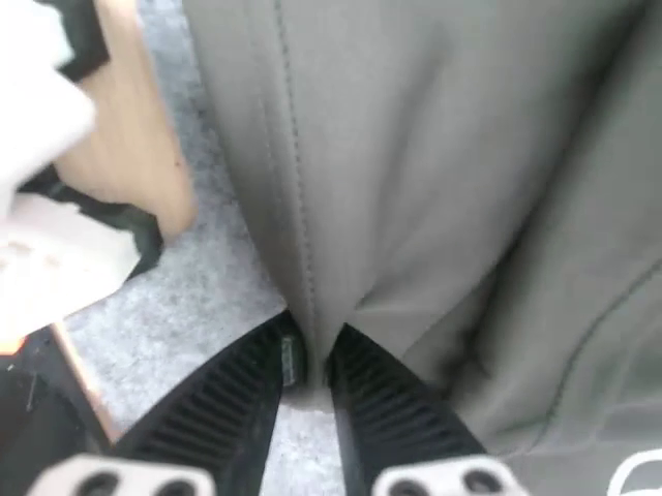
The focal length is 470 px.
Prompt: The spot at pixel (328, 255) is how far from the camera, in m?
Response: 0.115 metres

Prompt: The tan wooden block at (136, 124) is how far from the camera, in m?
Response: 0.117 metres

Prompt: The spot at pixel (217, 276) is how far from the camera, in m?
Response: 0.140 metres

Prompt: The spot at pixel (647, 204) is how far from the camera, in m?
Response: 0.111 metres

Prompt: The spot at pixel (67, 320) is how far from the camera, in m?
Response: 0.156 metres

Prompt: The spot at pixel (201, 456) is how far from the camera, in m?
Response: 0.081 metres

